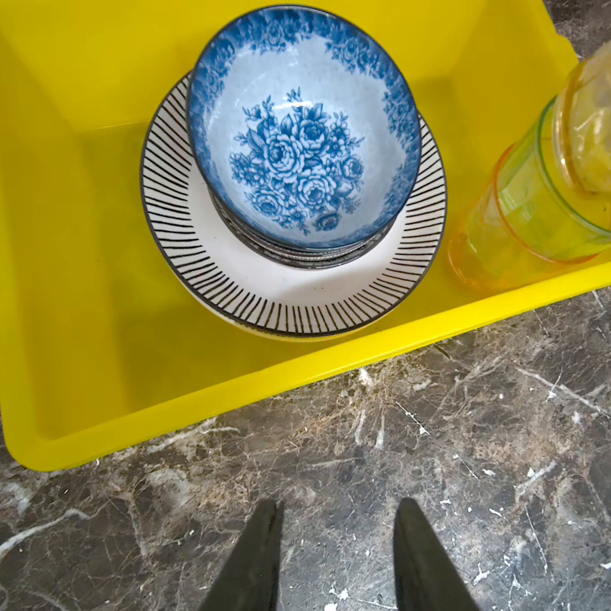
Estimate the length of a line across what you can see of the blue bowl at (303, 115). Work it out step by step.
Real size ≈ 11.7 cm
Edge pixels: (190, 134), (417, 120)
Size in pixels = sqrt((417 - 190)^2 + (134 - 120)^2) = 227 px
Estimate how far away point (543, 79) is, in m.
0.259
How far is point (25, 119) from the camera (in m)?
0.209
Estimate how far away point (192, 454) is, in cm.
24.9
